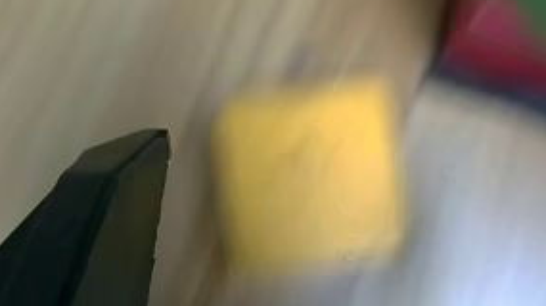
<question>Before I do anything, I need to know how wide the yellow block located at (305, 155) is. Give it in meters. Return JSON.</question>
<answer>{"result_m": 0.040}</answer>
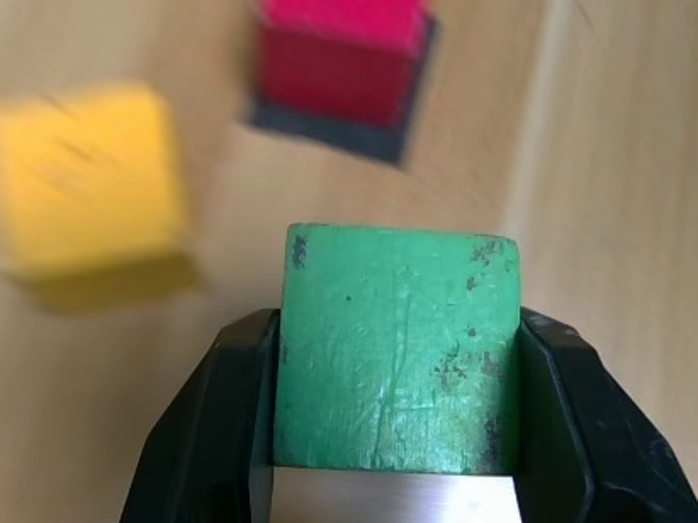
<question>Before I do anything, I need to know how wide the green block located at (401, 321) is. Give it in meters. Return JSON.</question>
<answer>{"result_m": 0.038}</answer>
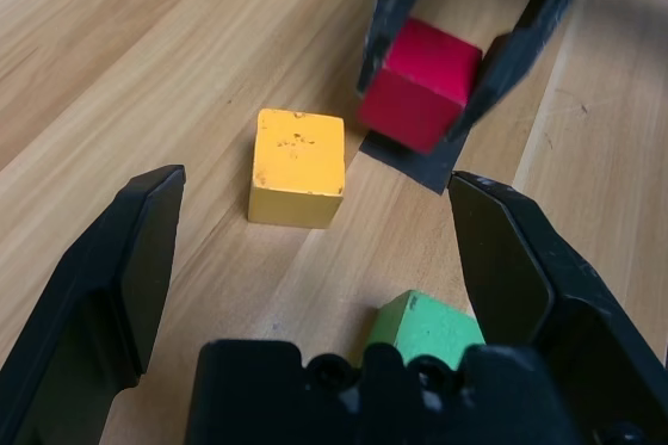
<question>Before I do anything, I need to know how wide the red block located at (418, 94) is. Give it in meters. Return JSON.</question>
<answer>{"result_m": 0.038}</answer>
